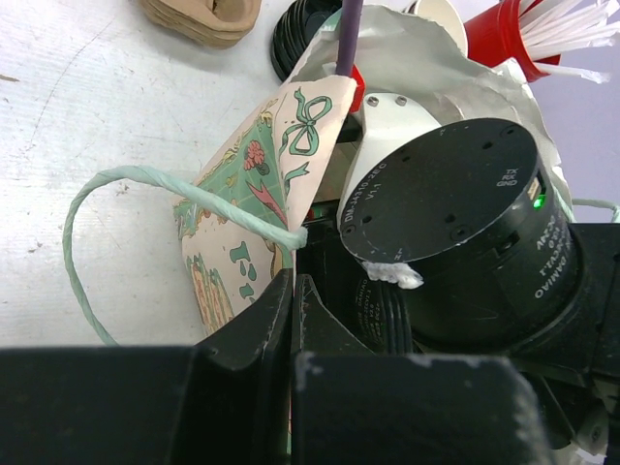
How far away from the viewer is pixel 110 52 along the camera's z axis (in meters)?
0.326

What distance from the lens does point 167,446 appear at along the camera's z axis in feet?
0.099

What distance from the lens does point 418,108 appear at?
19.6cm

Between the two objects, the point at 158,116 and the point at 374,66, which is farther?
the point at 158,116

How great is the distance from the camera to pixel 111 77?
1.070 ft

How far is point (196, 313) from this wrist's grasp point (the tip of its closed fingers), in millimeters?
236

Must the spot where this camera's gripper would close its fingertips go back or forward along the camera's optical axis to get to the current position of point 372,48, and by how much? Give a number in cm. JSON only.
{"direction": "forward", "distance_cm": 2.5}

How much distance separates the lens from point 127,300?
32.4 centimetres

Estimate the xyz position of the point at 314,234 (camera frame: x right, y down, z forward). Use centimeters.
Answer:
(0.3, -0.1, 18.3)

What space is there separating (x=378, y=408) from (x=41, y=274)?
13.23 inches

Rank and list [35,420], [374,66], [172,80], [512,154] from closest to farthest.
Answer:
[35,420]
[512,154]
[374,66]
[172,80]

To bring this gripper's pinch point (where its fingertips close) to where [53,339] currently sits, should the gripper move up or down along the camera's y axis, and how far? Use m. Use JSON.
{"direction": "down", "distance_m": 0.063}

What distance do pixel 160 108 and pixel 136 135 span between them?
0.035 m

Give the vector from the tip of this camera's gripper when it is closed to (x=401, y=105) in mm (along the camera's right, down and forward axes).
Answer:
(53, -84, 44)

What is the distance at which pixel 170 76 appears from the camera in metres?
0.354

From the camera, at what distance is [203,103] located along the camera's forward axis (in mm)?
371

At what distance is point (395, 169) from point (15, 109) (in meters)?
0.299

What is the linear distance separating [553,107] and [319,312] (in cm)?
74.9

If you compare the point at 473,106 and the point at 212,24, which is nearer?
the point at 473,106

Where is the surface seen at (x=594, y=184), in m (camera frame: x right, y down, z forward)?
(0.463, -0.084, 0.608)

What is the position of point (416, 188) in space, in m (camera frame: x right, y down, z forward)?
(0.039, -0.018, 0.139)

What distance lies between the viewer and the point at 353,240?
144mm

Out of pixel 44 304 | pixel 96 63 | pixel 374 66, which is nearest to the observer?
pixel 374 66

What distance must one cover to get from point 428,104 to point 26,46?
0.308 metres

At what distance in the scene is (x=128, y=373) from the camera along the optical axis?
0.032 m

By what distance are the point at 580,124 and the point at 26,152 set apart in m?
0.761

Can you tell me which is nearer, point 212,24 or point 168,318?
point 212,24
